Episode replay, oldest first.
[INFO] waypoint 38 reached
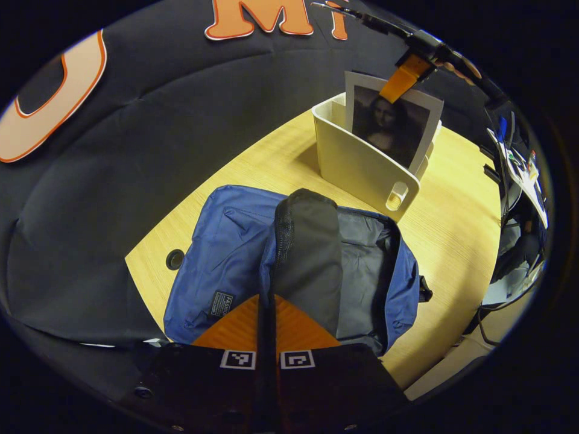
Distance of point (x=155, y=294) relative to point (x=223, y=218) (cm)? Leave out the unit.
27.8
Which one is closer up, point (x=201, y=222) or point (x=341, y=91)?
point (x=201, y=222)
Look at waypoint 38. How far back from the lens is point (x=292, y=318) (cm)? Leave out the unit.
10.1
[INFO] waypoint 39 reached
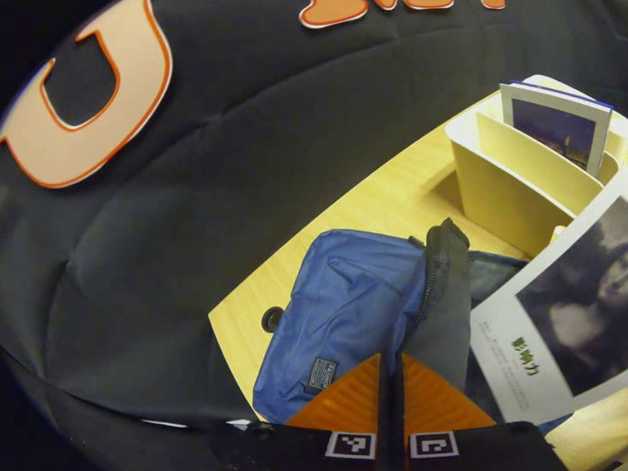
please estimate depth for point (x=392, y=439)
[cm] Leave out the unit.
6.2
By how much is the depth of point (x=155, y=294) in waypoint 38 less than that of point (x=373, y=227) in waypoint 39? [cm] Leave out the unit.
18.0
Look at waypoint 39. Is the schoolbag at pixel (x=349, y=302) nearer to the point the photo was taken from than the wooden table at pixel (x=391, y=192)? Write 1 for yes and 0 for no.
1
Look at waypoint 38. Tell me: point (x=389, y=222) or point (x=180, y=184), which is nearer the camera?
point (x=389, y=222)
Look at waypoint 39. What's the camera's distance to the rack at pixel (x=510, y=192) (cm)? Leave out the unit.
26.3
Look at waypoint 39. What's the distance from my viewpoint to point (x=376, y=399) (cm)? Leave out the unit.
8.8
